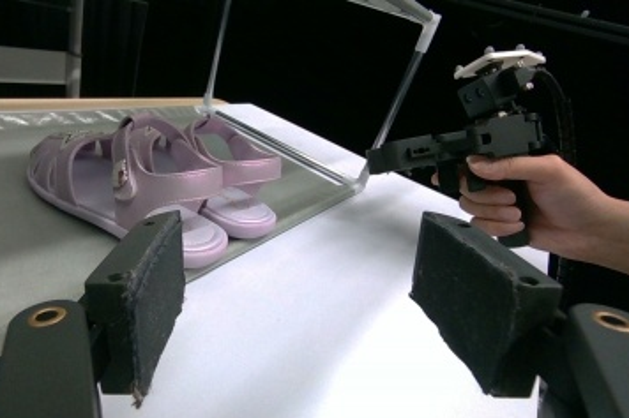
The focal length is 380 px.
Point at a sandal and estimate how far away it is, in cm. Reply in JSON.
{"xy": [119, 177], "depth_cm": 22.3}
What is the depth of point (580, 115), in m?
0.904
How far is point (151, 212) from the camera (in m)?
0.224
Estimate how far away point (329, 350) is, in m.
0.223
